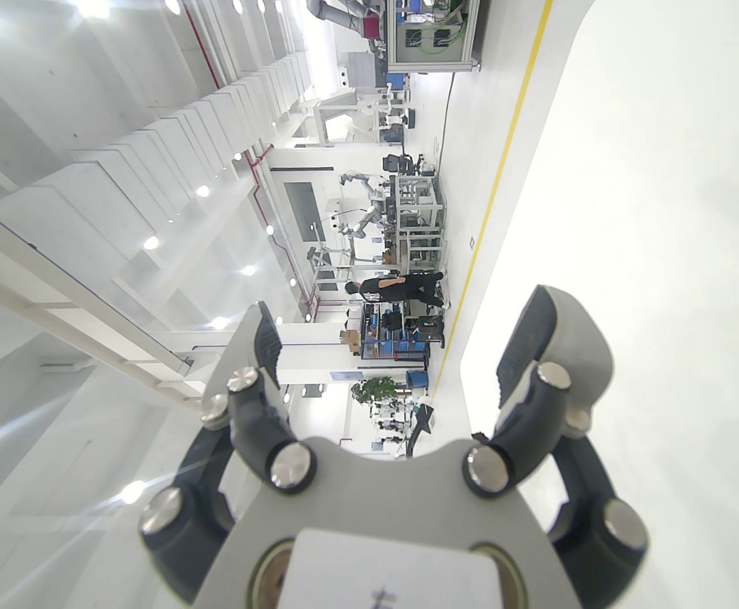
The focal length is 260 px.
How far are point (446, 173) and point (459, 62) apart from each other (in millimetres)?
1483

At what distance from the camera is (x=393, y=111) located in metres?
6.40

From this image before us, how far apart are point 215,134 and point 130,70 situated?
102.7 cm

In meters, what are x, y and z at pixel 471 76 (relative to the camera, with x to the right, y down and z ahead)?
(0.903, -2.360, 2.908)

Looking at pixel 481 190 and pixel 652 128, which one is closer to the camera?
pixel 652 128

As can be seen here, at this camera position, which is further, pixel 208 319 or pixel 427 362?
pixel 427 362

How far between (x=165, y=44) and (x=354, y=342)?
5.57m

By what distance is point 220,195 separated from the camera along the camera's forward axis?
15.597ft

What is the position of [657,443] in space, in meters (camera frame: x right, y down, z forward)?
(0.256, 0.153, 0.247)

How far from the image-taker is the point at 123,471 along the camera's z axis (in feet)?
12.93

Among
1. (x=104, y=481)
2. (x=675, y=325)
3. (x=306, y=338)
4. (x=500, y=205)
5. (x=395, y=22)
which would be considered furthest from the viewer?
(x=306, y=338)

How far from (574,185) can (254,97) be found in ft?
19.00

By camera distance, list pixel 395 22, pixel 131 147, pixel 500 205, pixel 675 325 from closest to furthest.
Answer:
pixel 675 325
pixel 500 205
pixel 395 22
pixel 131 147

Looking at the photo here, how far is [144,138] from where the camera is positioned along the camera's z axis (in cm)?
291.8

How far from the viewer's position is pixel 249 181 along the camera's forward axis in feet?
17.01

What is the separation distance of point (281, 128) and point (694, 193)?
7.88 metres

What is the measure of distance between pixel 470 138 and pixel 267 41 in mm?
5200

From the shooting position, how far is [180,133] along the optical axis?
330.6 cm

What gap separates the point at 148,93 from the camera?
349.0 centimetres

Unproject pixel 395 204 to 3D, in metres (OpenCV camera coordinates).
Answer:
(0.066, -1.279, 4.101)

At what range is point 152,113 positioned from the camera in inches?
140.94

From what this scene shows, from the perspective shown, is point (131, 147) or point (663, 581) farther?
point (131, 147)

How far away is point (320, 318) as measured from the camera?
23.376 feet
